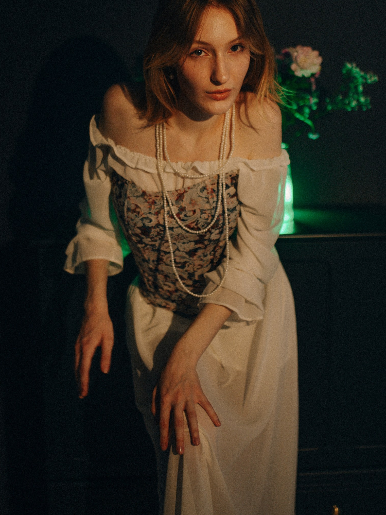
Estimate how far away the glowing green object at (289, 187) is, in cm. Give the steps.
Edge pixels: (286, 144), (286, 234)
Physical size ≈ 22.2 cm
Size in pixels = 234 − 144 = 90 px
Focal length ≈ 630 px
Depth = focal length × physical size / size in pixels = 630 × 22.2 / 90 = 155.4 cm
